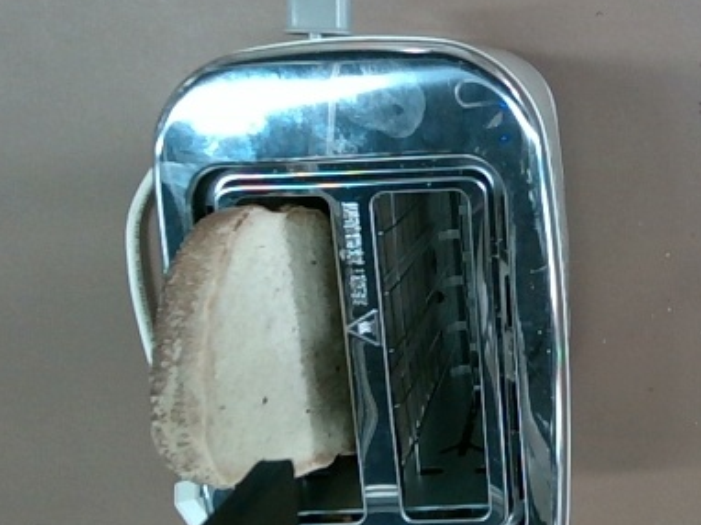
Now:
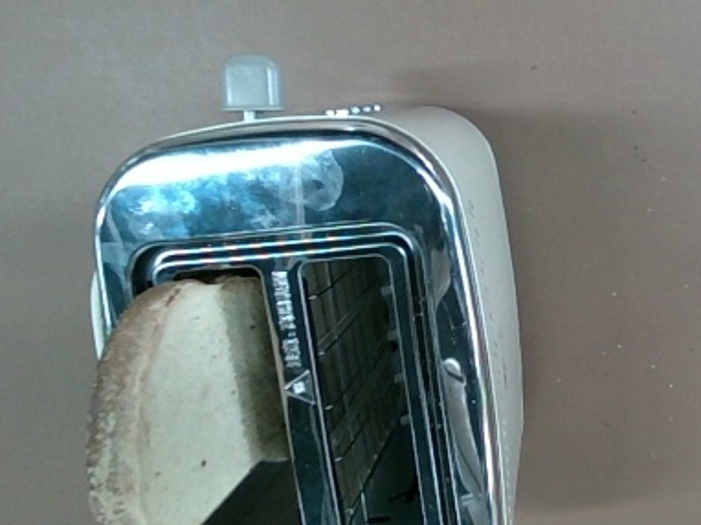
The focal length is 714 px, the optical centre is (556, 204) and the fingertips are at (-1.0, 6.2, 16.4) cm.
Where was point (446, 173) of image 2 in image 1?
[533, 105]
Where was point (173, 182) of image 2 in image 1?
[242, 100]
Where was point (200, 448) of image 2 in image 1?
[262, 385]
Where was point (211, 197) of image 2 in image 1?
[282, 118]
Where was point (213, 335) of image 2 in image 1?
[277, 266]
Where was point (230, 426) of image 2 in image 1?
[290, 365]
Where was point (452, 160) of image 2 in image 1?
[534, 94]
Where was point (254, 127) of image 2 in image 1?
[330, 45]
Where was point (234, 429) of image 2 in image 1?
[294, 368]
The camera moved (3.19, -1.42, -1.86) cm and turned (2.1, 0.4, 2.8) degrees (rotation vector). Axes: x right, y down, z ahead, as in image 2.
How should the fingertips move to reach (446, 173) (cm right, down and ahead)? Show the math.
Match in image 1: (533, 105)
Lens distortion: small
With the camera's turn undone = (533, 105) rotated by (-2.1, -0.4, -2.8) degrees = (524, 133)
Shift in x = 524 - 446 = 78 px
Pixels from centre = 524 - 556 = -32 px
Depth = (focal length × move right - pixels from centre × move ahead) / shift = (714 × 3.19 - (-32) × (-1.86)) / 78 = (2277.66 - 59.52) / 78 = 2218.14 / 78 = 28.4 cm
Right of the camera = (x - centre x) × depth / focal length = (446 - 556) × 28.4 / 714 = -4.4 cm
Down from the camera = (y - centre y) × depth / focal length = (173 - 204) × 28.4 / 714 = -1.2 cm
Offset = (right, down, depth) - fingertips = (-4.4, -1.2, 28.4) - (-1.0, 6.2, 16.4) = (-3.4, -7.4, 12.0) cm
Between the fingers? no
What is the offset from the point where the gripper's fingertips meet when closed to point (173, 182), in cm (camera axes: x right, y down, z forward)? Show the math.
Match in image 1: (242, 100)
Lens distortion: small
With the camera's turn undone = (242, 100) rotated by (-2.1, -0.4, -2.8) degrees = (233, 142)
Shift in x = 233 - 173 = 60 px
Pixels from centre = 233 - 556 = -323 px
Depth = (focal length × move right - pixels from centre × move ahead) / shift = (714 × 3.19 - (-323) × (-1.86)) / 60 = (2277.66 - 600.78) / 60 = 1676.88 / 60 = 27.9 cm
Right of the camera ≈ -15.1 cm
Down from the camera ≈ -0.9 cm
Offset = (right, down, depth) - fingertips = (-15.1, -0.9, 27.9) - (-1.0, 6.2, 16.4) = (-14.1, -7.1, 11.5) cm
Between the fingers? no
